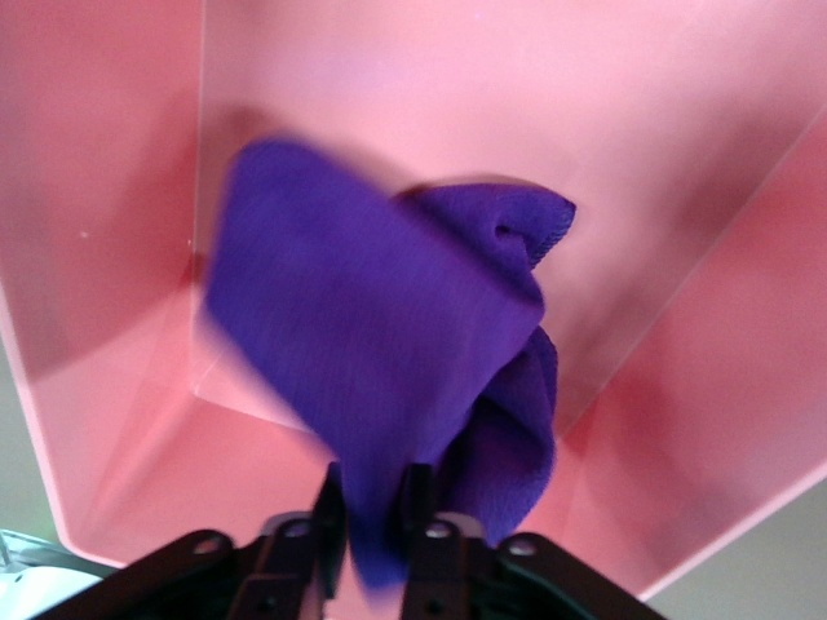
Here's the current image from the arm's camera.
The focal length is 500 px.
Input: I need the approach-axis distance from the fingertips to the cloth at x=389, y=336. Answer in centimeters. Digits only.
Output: 1.4
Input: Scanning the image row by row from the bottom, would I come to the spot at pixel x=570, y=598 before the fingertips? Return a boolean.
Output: true
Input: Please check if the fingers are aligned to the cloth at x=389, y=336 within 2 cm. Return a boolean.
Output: false
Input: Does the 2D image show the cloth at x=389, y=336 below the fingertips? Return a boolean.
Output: false
